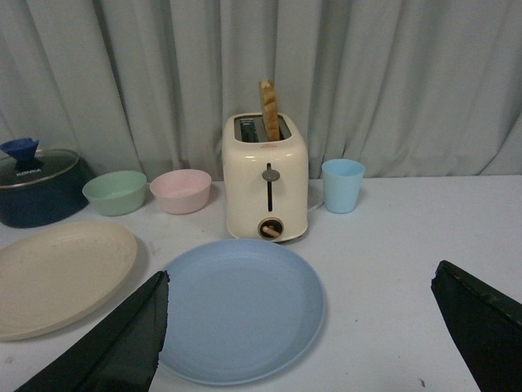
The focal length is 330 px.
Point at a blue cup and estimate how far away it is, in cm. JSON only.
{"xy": [342, 184], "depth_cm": 57.0}
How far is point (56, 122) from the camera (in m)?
0.641
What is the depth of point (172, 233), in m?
0.565
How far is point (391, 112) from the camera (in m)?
0.628
